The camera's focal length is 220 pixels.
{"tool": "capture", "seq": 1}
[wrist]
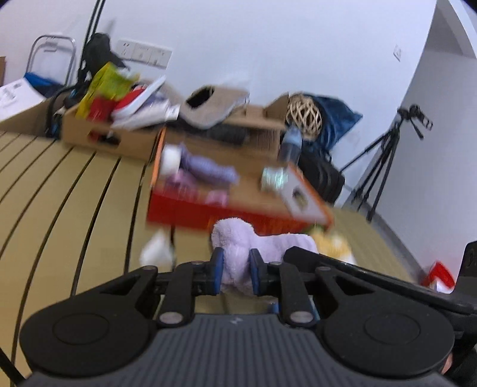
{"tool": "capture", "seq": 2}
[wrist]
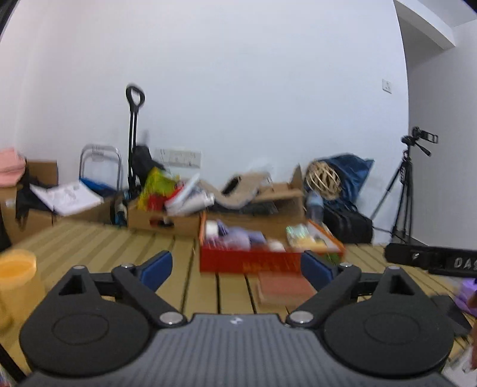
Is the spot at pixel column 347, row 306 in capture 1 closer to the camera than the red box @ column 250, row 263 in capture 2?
yes
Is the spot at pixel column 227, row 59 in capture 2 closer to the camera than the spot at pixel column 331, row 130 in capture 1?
no
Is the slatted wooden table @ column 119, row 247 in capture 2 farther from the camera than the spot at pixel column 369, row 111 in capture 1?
no
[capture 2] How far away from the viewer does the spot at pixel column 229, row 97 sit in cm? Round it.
111 cm
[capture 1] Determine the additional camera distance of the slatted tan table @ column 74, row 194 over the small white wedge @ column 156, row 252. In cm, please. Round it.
4 cm
